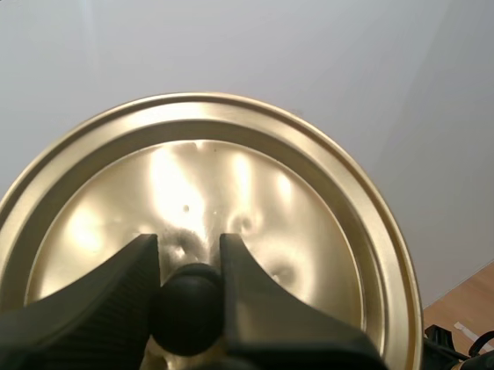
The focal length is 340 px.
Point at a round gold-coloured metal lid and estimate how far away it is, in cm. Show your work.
Location: (189, 169)
Opposite edges: (3, 200), (404, 243)
Size in pixels = √((404 - 3)² + (243 - 200)²) = 403 px
Physical size ≈ 15.8 cm
Depth = focal length · physical size / size in pixels = 340 · 15.8 / 403 = 13.3 cm
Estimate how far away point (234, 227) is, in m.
0.143
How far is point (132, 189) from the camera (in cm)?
14.7
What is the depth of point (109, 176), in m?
0.149
